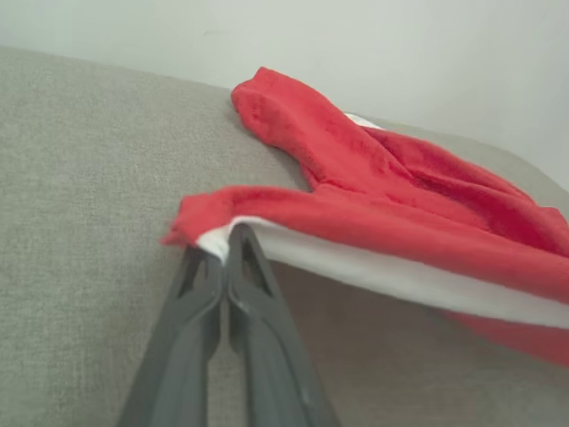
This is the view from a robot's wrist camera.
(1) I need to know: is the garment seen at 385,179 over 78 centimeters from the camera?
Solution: Nope
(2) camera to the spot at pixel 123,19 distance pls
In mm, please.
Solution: Around 483 millimeters
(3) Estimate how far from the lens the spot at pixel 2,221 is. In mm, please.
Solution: Around 165 millimeters
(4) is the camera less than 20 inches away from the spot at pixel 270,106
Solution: Yep
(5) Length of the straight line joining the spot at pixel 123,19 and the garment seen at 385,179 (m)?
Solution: Around 0.379 meters
